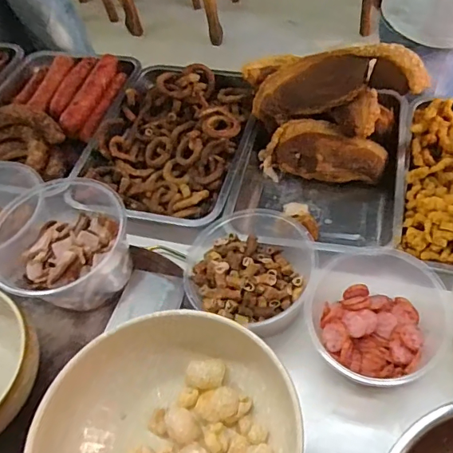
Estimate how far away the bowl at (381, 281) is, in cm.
56.8
